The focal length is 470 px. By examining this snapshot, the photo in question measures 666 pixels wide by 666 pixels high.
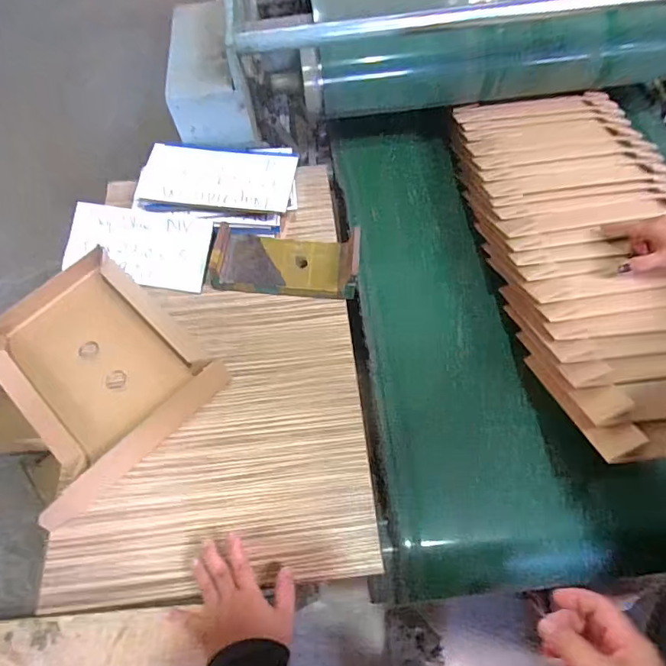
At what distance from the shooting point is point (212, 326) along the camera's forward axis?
0.739 meters

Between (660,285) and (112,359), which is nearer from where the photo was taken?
(660,285)

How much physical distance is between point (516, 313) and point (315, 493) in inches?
16.76

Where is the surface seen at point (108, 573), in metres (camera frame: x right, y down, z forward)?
(-0.273, 0.293, 0.574)

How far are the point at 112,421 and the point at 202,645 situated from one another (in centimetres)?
31.3

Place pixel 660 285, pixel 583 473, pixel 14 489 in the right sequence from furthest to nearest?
1. pixel 14 489
2. pixel 583 473
3. pixel 660 285

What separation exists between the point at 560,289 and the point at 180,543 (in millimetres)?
620

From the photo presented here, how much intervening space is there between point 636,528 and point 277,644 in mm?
512

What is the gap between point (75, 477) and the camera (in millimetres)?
604

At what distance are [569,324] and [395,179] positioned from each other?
0.498m

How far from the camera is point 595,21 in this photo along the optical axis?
84.4 cm

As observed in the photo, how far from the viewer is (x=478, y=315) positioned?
0.802 metres

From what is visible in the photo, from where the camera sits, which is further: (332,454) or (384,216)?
(384,216)

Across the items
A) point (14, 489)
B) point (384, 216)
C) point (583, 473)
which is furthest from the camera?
point (14, 489)

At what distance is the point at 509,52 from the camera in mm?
863

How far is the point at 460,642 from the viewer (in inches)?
45.21

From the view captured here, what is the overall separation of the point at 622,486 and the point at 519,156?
0.566 m

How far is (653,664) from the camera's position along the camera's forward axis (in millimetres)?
353

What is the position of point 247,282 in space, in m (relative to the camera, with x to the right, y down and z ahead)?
(-0.139, -0.081, 0.763)

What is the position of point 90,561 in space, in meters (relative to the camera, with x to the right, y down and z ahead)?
(-0.297, 0.280, 0.578)

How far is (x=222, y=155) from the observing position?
84.8 cm

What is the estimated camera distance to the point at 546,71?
89.7 cm

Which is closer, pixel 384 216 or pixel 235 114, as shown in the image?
pixel 235 114
